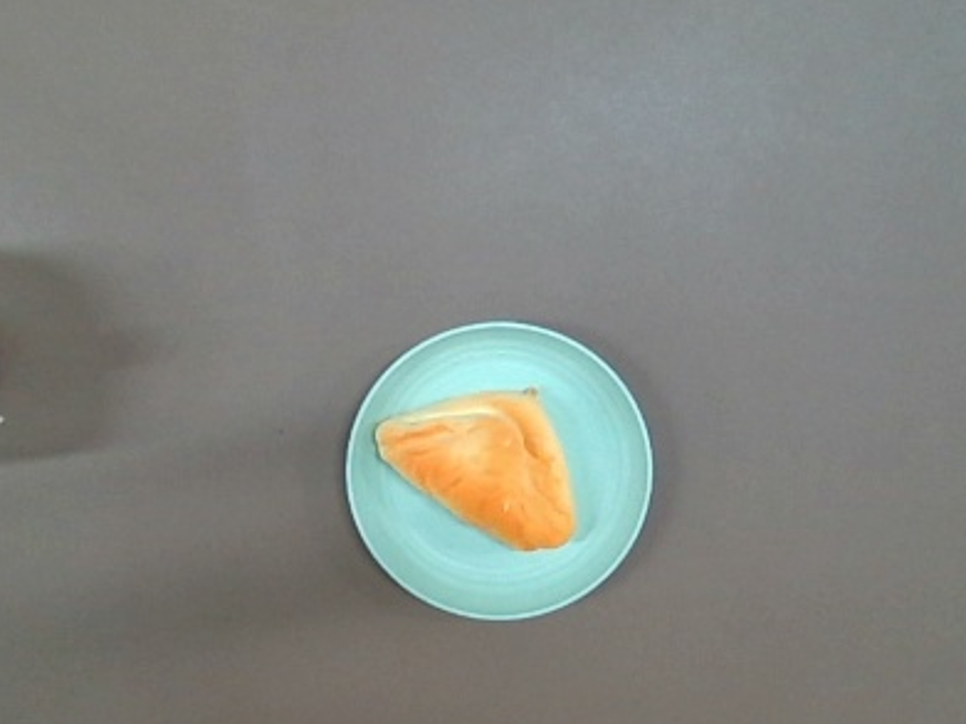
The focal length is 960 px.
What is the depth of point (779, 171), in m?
0.603
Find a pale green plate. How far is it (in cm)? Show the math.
Location: (431, 552)
Opposite edges: (347, 470), (651, 470)
Span in the image = 651 - 347 = 304 px
Actual span ≈ 20.0 cm
Distance from the camera = focal length · actual span / span in the image = 960 · 20.0 / 304 = 63.2 cm
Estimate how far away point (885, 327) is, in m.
0.620
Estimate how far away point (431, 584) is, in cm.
64.8
